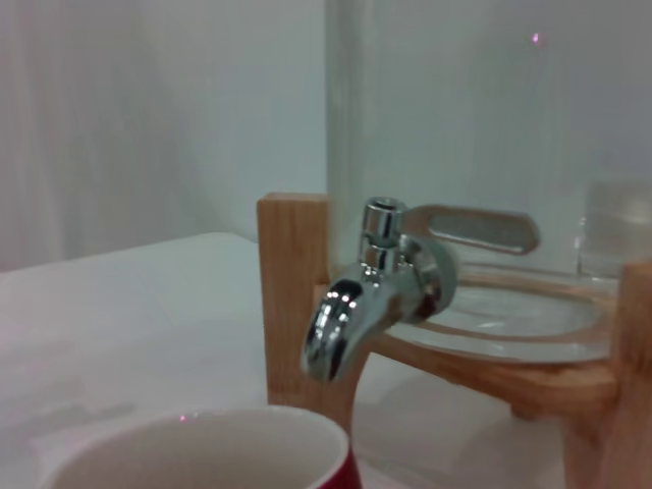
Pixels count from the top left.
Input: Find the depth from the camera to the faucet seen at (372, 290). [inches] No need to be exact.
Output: 8
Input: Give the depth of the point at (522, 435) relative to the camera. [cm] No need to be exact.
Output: 37
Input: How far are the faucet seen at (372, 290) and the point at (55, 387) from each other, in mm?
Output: 295
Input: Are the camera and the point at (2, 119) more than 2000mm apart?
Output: No
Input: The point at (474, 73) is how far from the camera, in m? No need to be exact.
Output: 0.20
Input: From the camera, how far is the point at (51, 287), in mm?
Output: 578
